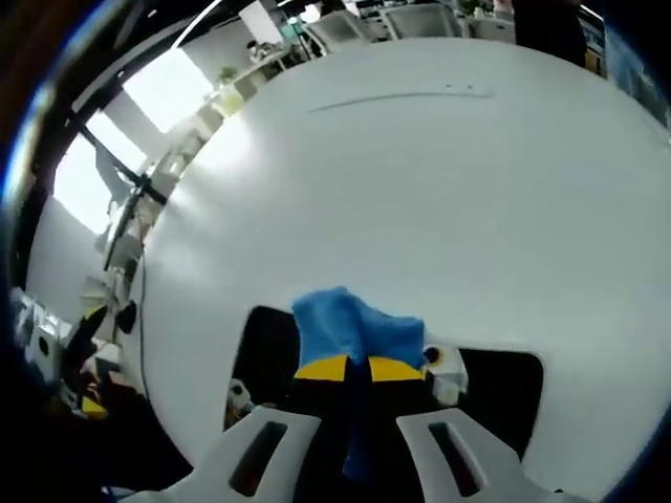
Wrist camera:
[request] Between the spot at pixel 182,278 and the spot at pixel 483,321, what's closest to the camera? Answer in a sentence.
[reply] The spot at pixel 483,321 is in front.
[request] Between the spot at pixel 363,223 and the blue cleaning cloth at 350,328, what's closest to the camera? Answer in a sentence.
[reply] The blue cleaning cloth at 350,328 is in front.
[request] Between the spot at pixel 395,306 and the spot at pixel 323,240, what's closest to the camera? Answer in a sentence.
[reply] The spot at pixel 395,306 is in front.
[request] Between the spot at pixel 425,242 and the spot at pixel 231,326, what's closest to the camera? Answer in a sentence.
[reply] The spot at pixel 425,242 is in front.
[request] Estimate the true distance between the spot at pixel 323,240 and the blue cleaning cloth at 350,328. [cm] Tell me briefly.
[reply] Around 9.8 centimetres.
